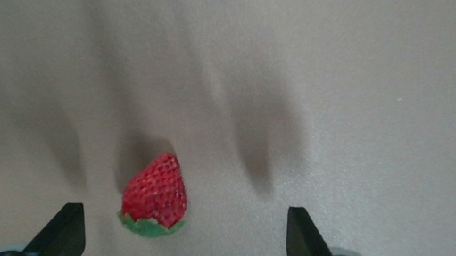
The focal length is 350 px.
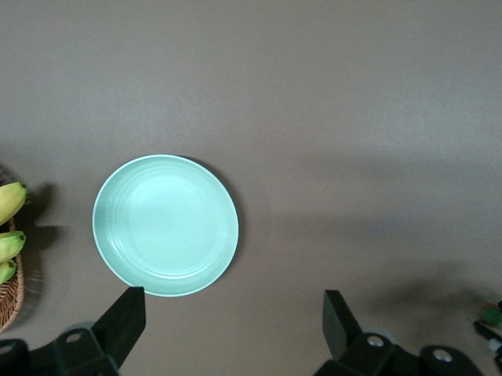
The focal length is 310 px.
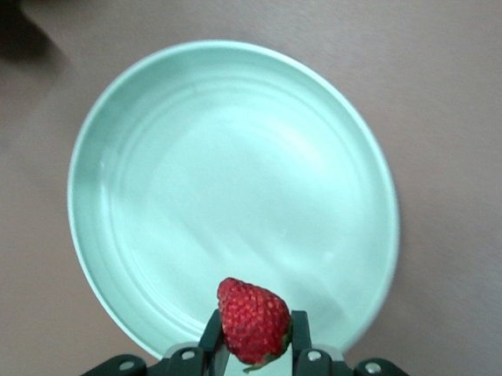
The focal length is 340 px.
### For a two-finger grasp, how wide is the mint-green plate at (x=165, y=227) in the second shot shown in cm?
20.0 cm or so.

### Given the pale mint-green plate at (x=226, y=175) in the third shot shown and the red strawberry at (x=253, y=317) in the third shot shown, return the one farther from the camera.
The pale mint-green plate.

